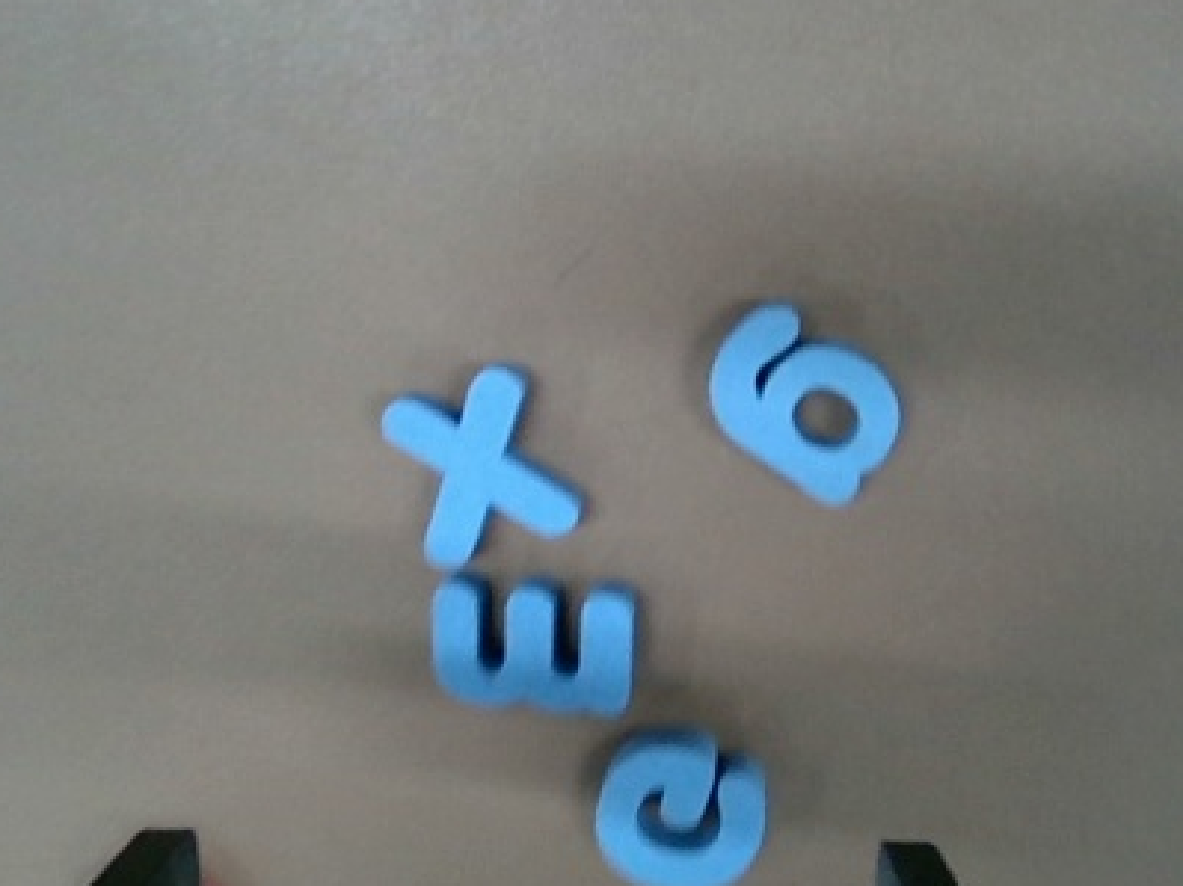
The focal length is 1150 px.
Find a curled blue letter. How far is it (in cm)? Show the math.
Pixel: (683, 804)
Opposite edges: (597, 813), (763, 813)
Apparent size = 763 − 597 = 166 px
True size ≈ 3.1 cm
Distance from the camera = focal length × true size / apparent size = 1150 × 3.1 / 166 = 21.5 cm
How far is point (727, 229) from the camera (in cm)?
19.3
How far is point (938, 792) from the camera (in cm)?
21.8
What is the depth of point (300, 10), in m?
0.189
